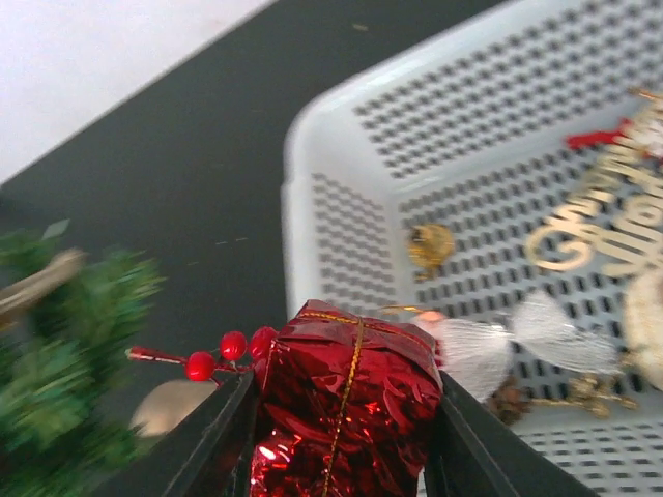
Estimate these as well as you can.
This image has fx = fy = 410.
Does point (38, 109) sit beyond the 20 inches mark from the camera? yes
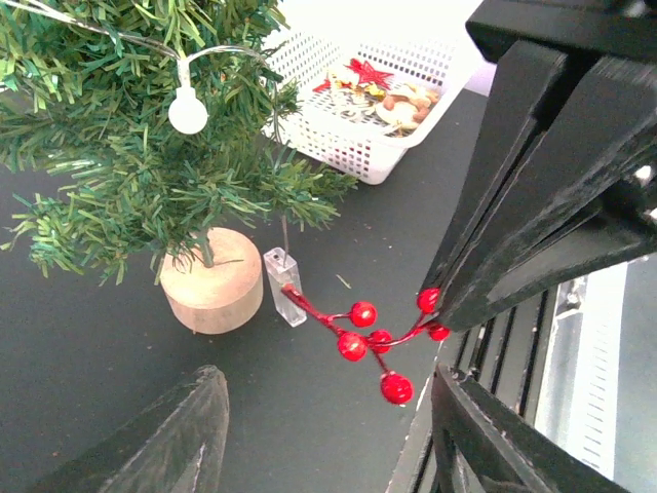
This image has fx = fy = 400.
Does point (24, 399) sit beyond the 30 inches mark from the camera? no
